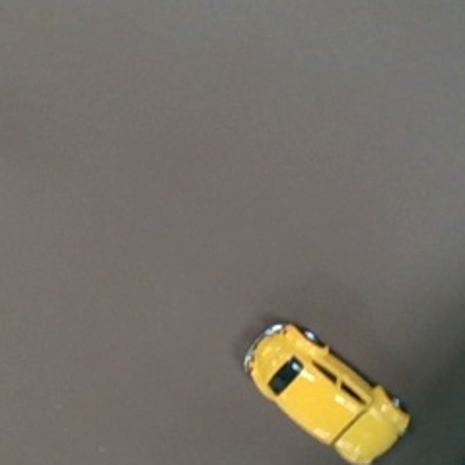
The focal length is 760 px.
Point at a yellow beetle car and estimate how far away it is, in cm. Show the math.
Location: (337, 405)
Endpoints: (255, 339), (391, 446)
Apparent size = sqrt((391 - 255)^2 + (446 - 339)^2) = 173 px
Physical size ≈ 10.6 cm
Distance from the camera = focal length * physical size / apparent size = 760 * 10.6 / 173 = 46.6 cm
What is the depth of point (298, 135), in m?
0.431
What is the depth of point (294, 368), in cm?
44.8
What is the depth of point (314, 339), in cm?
46.3
